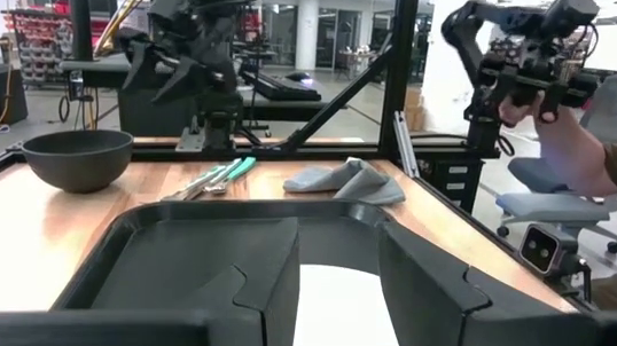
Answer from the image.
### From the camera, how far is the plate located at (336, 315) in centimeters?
33.1

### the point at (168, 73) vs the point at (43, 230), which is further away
point at (168, 73)

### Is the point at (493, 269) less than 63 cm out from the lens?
yes

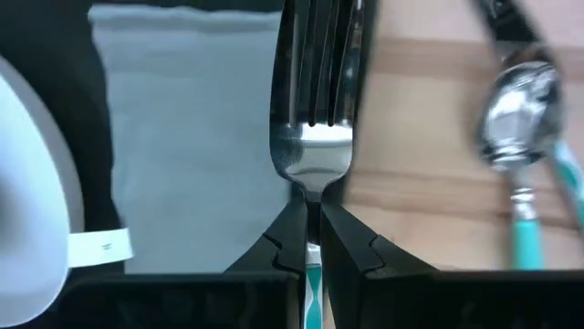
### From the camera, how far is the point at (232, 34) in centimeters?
17.5

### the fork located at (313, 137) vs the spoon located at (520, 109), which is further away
spoon

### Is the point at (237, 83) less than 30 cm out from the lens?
yes

